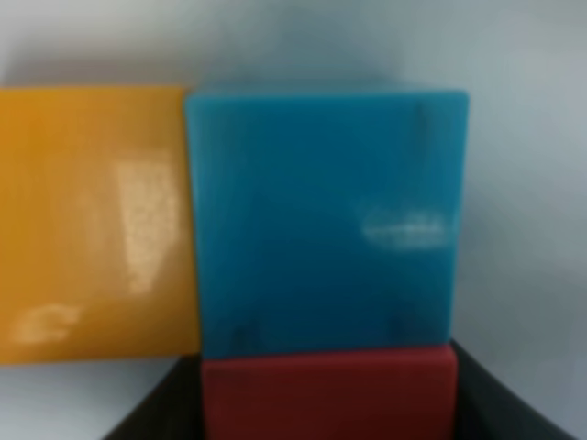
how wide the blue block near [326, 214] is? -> 4.1 centimetres
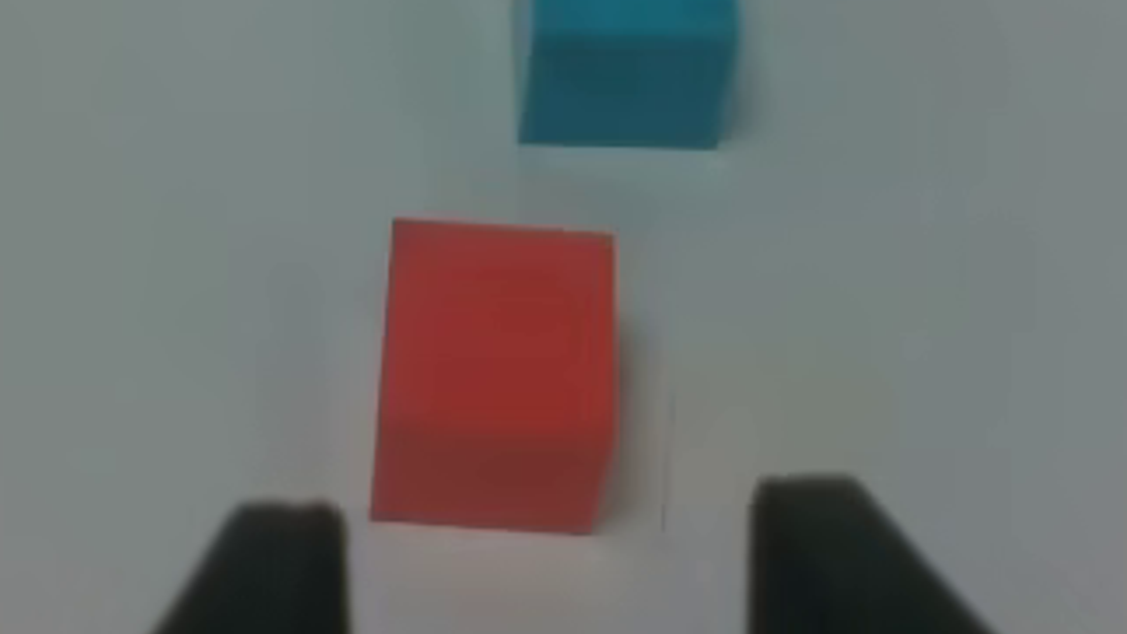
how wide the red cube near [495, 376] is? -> 4.0 centimetres
